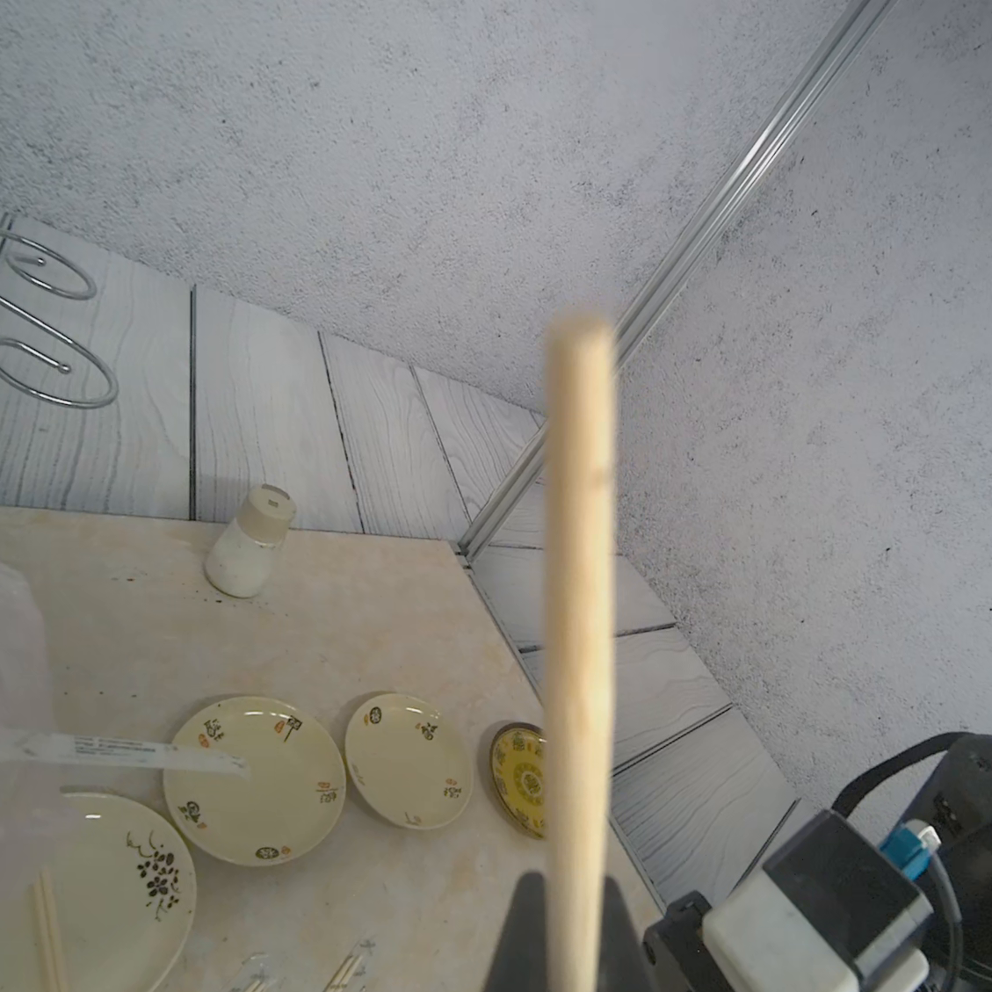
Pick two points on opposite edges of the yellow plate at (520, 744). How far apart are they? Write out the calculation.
Real span ~ 11.9 cm
Opposite edges: (516, 824), (517, 723)
Apparent span = sqrt((517 - 516)**2 + (824 - 723)**2) = 101 px
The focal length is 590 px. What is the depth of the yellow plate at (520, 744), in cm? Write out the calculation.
Distance from the camera = focal length * real span / apparent span = 590 * 11.9 / 101 = 69.5 cm
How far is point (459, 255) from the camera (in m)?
0.642
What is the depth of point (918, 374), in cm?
65.0
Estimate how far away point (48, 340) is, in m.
0.488
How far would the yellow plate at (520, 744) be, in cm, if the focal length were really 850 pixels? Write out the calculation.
Distance from the camera = focal length * real span / apparent span = 850 * 11.9 / 101 = 100.1 cm
